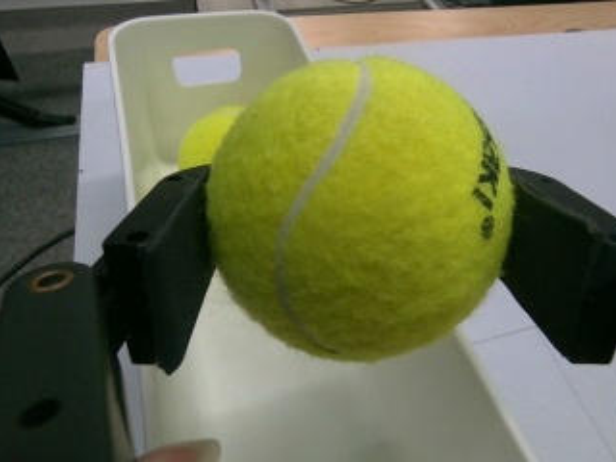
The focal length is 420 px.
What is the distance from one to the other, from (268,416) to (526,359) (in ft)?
0.476

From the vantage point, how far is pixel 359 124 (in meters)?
0.078

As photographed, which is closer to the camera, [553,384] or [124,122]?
[124,122]

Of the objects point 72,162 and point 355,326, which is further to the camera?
point 72,162

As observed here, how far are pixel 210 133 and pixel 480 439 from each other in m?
0.185

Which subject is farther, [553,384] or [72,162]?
[72,162]

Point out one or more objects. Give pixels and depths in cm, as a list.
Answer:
- bin (158, 56): 24.4 cm
- ball (359, 206): 7.6 cm

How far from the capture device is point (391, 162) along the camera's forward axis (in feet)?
0.250

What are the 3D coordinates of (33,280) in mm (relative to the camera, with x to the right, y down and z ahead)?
(-48, 9, 75)

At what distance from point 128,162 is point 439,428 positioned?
6.16 inches

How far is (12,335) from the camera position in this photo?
62 mm

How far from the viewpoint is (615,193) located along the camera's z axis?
12.25 inches

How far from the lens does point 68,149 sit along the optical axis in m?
1.250

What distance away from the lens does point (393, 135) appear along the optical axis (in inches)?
3.04

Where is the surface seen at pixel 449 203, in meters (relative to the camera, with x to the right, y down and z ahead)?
(0.027, -0.005, 0.078)

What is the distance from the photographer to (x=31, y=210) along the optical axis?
3.661 ft

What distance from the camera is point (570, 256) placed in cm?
8.0

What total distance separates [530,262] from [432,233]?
33 mm
